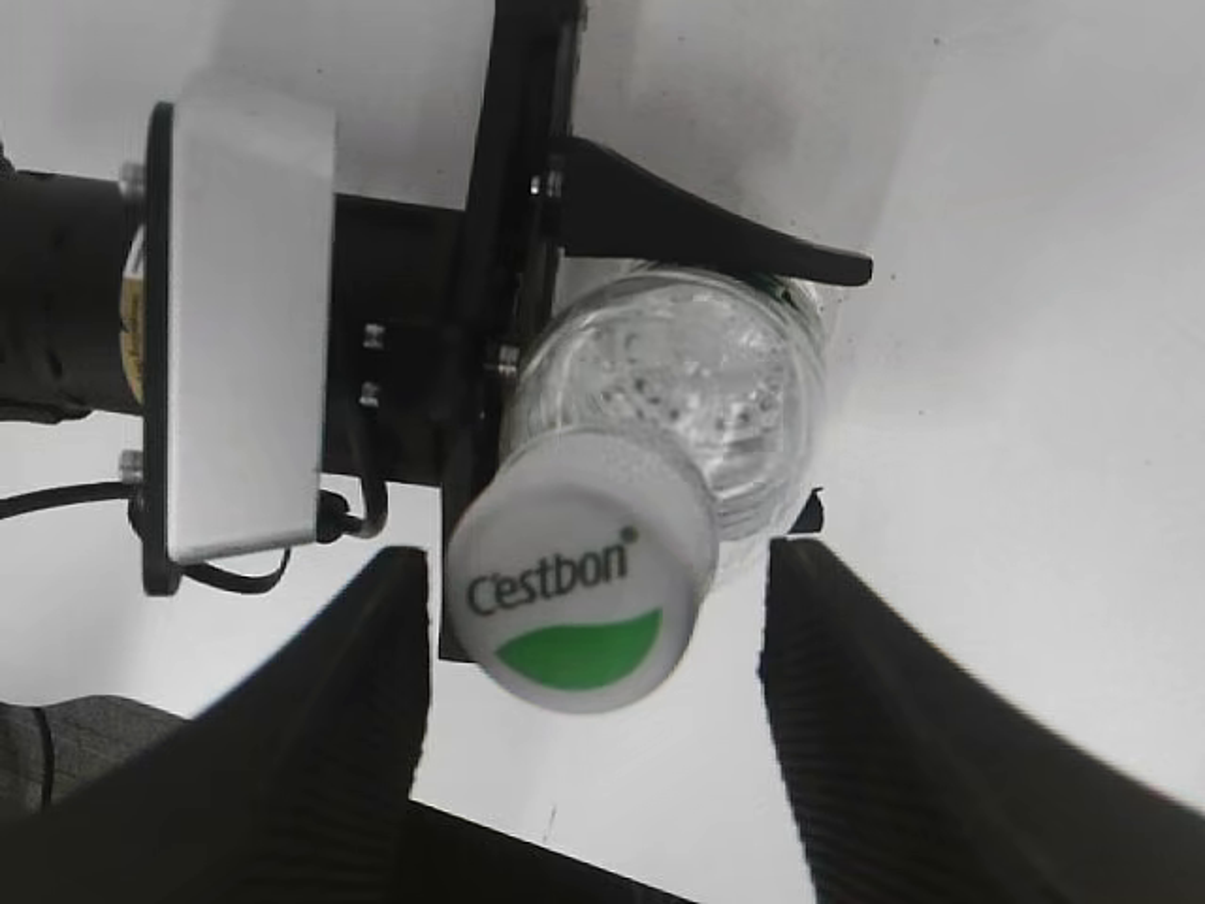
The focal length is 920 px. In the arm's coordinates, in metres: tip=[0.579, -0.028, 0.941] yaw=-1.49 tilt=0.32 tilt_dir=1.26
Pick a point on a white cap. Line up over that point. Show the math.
White cap: at (582, 564)
Going straight down, the gripper lands at: (598, 611)
Gap right in the picture ≈ 0.001 m
Gap up in the picture ≈ 0.012 m
Picture right, in the arm's axes = (cos(yaw), sin(yaw)) = (cos(-1.49), sin(-1.49)) = (0.081, -0.997)
Picture up, in the arm's axes = (-sin(yaw), cos(yaw)) = (0.997, 0.081)
Move = gap right × picture right + gap up × picture up = 0.001 × (0.081, -0.997) + 0.012 × (0.997, 0.081) = (0.012, 0.000) m
New position = tip + move = (0.579, -0.028) + (0.012, 0.000) = (0.591, -0.028) m
Length of the move = √(0.012² + 0.000²) = 0.012 m
Lined up before the move (within 0.02 m)? 0.012 < 0.02, so yes
